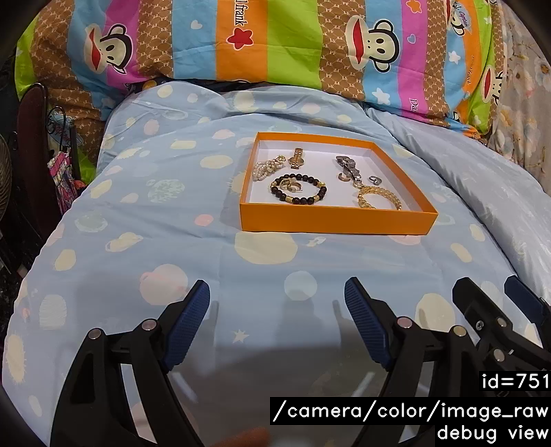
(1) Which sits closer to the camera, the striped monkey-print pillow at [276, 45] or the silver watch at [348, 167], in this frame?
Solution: silver watch
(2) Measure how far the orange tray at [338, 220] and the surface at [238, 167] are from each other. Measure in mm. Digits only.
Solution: 167
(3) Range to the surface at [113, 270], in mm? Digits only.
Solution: 150
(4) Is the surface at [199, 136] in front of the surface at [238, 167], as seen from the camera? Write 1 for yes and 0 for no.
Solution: 0
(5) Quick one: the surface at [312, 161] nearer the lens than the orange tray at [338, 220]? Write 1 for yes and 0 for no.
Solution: 0
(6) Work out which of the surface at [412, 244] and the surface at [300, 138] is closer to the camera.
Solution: surface at [412, 244]
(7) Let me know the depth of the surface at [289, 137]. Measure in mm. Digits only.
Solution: 332
